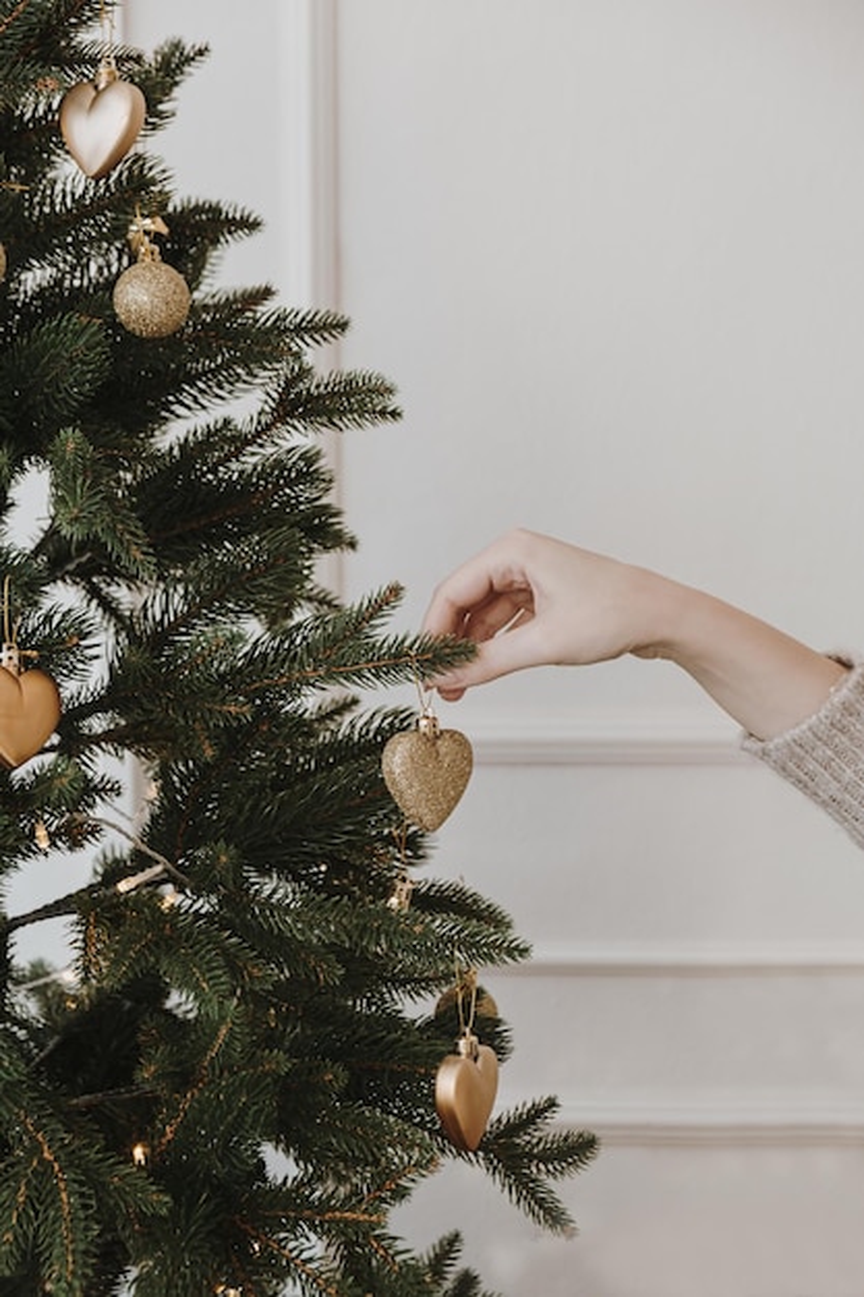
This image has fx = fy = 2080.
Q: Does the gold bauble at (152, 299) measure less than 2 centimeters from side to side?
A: No.
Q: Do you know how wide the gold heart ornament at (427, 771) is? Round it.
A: 5 centimeters.
